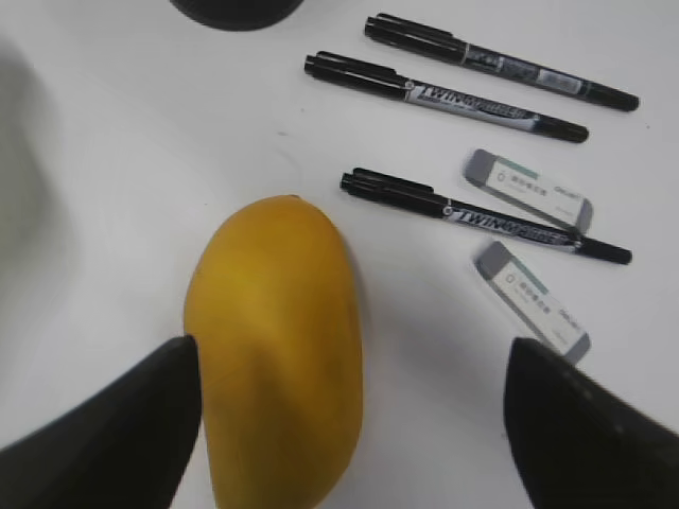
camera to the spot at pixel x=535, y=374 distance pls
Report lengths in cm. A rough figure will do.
10 cm
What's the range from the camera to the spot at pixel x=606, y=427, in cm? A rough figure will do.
8 cm
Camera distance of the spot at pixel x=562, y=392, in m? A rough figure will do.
0.09 m
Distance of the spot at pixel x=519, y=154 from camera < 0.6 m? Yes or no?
yes
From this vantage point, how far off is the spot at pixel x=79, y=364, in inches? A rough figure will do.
8 in
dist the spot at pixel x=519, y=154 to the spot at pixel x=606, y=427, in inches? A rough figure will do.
7 in
